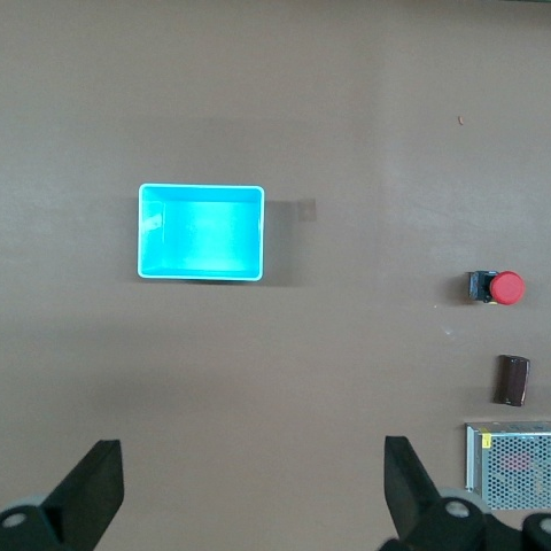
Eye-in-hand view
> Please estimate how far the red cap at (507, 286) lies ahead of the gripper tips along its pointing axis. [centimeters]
Ignoring sideways offset, the red cap at (507, 286) is ahead of the fingertips along the gripper's axis by 33.9 cm.
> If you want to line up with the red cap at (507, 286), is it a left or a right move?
For alignment with the red cap at (507, 286), the direction of travel is right.
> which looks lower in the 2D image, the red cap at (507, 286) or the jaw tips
The jaw tips are lower in the 2D image.
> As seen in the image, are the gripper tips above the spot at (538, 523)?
Yes.
